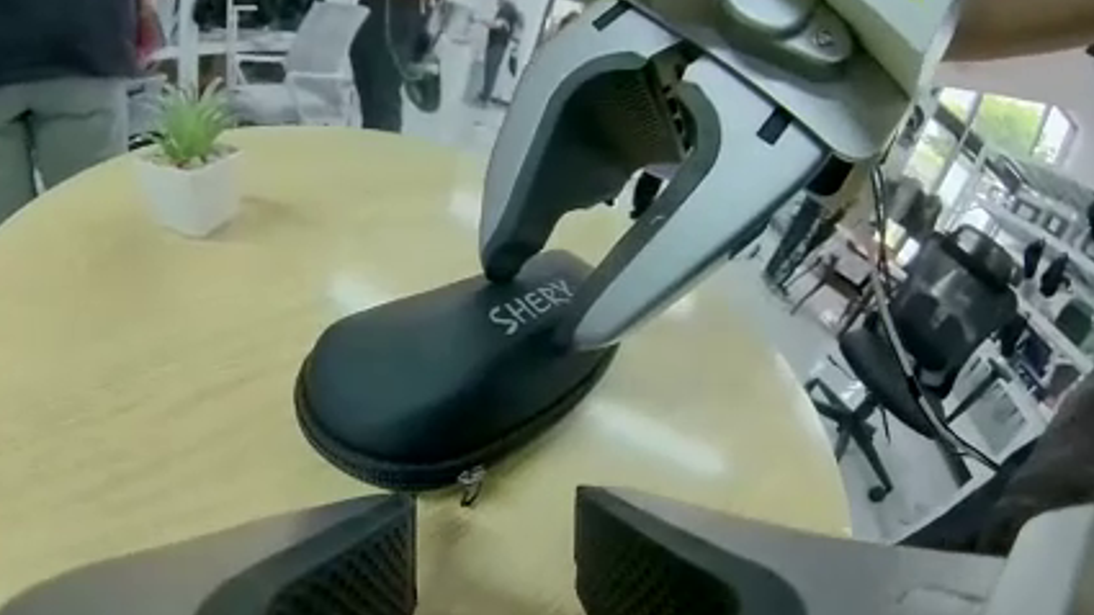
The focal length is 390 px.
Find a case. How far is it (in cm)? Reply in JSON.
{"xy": [426, 389], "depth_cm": 10.9}
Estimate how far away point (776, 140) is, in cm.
8.0
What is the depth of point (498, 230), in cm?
12.3
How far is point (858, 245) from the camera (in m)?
2.032
